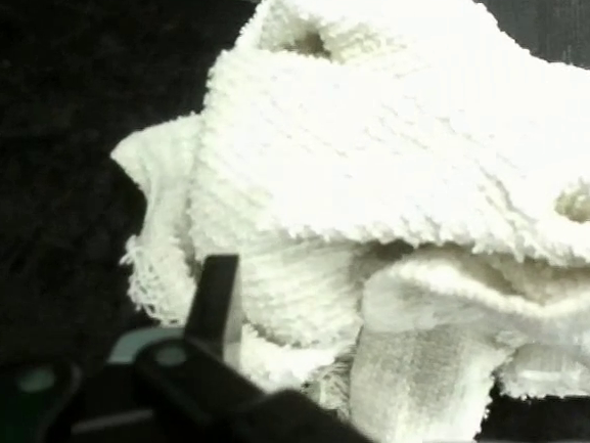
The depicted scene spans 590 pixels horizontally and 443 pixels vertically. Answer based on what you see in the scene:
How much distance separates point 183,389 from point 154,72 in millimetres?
169

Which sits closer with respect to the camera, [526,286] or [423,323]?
[526,286]

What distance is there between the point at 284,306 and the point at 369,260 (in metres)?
0.026

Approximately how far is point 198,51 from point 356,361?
0.394 ft

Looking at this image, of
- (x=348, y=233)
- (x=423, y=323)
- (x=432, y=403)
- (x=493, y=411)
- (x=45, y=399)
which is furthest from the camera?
(x=493, y=411)

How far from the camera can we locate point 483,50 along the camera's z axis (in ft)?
0.712

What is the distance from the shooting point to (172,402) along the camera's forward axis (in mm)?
106

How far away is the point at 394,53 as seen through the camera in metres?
0.209

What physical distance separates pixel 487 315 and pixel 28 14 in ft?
0.576

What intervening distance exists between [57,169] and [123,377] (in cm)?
13.5

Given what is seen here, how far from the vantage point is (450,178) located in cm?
17.7

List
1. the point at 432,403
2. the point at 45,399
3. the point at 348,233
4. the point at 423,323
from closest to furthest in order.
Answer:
the point at 45,399
the point at 348,233
the point at 423,323
the point at 432,403

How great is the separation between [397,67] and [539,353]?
0.099 m

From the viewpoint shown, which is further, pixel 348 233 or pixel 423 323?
pixel 423 323

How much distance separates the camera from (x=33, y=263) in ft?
0.741

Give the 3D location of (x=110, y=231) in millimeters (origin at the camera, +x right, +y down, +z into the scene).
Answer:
(-58, 3, 236)

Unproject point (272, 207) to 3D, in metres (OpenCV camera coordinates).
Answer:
(-0.006, -0.004, 0.185)

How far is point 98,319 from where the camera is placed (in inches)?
8.96

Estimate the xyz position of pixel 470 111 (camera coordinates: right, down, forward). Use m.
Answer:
(0.043, -0.027, 0.181)

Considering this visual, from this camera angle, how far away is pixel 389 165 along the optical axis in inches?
7.25

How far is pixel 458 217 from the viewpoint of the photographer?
172 mm

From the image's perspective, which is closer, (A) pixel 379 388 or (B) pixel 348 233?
(B) pixel 348 233

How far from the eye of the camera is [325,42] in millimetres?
222
